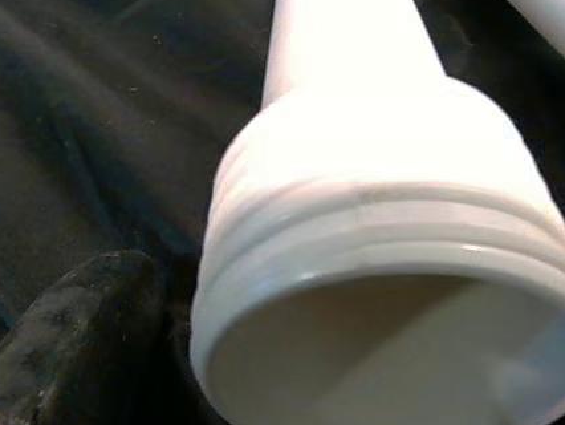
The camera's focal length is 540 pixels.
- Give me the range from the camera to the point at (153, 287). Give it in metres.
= 0.086
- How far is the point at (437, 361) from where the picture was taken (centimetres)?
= 7.0
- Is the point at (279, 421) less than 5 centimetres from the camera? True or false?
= false
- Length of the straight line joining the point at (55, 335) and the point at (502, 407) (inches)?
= 2.2
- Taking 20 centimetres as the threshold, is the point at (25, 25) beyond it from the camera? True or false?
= false
